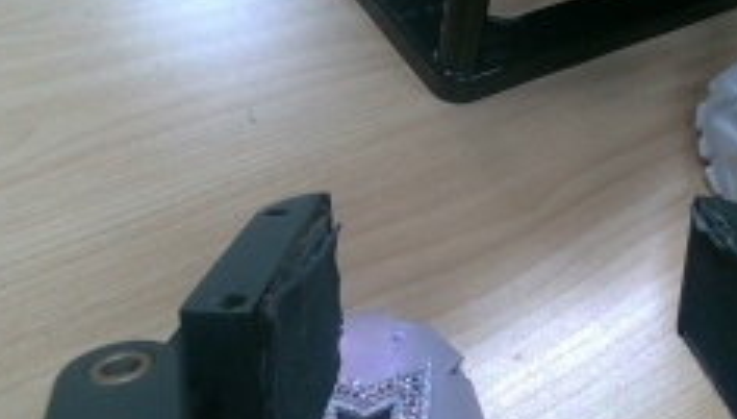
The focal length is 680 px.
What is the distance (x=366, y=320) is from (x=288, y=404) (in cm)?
9.7

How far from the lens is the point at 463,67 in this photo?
279 mm

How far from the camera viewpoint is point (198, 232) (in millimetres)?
243

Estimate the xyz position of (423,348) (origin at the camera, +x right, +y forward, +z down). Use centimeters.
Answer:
(1.4, 17.3, 3.6)

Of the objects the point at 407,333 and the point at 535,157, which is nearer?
the point at 407,333

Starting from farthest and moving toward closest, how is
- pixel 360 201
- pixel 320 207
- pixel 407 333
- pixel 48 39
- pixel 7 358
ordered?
1. pixel 48 39
2. pixel 360 201
3. pixel 7 358
4. pixel 407 333
5. pixel 320 207

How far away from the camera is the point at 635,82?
29.8 cm

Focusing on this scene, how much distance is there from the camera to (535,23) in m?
0.30

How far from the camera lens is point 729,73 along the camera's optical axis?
0.27m

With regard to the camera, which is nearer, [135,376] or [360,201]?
[135,376]

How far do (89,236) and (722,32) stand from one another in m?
0.30

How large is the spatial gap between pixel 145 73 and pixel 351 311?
138 millimetres

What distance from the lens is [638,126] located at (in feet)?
0.92

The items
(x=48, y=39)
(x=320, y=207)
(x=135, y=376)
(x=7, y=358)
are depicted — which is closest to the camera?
(x=135, y=376)

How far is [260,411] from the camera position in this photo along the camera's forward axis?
0.258 ft

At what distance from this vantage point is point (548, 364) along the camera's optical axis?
212 mm

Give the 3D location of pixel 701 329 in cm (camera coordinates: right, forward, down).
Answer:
(5.1, 9.7, 1.8)

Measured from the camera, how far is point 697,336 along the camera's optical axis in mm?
100

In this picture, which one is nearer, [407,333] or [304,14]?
[407,333]

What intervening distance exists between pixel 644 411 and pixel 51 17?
0.930ft

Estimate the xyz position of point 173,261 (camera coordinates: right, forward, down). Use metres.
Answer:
(-0.064, 0.236, 0.018)

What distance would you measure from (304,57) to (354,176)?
6.9cm

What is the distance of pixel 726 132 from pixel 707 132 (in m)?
0.01
